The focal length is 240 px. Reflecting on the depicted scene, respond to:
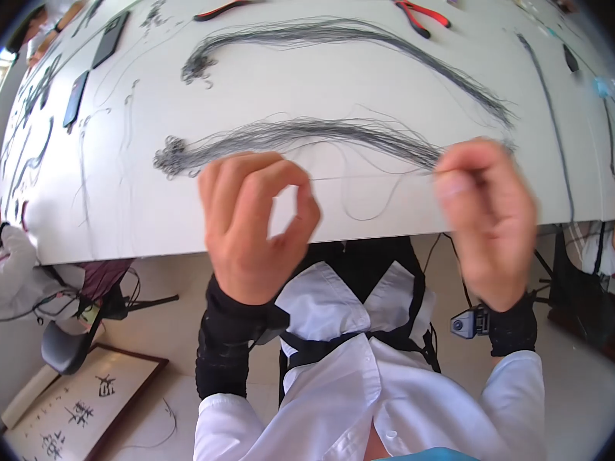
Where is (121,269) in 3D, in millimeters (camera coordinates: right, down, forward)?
(-688, 136, 663)

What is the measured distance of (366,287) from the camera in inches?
16.64

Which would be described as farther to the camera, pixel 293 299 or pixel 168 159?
pixel 293 299

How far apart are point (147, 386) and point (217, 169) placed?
4.636 feet

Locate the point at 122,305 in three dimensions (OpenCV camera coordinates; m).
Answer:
(-0.729, 0.282, 0.679)

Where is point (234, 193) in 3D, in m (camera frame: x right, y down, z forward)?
(-0.042, -0.022, 0.131)

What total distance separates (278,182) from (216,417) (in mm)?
284

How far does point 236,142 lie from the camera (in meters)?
0.249

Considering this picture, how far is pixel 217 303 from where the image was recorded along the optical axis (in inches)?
7.65

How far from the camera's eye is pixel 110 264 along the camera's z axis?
0.628 meters

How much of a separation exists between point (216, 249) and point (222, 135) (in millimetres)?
172

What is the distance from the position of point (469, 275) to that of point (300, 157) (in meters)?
0.201

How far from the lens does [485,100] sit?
8.92 inches

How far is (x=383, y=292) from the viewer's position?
0.422 metres

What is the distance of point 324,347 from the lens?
0.381 metres

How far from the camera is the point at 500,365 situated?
0.199 meters

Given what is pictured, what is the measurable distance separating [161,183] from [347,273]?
356 mm

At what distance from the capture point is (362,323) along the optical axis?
37.1 centimetres

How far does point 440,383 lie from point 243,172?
345 mm
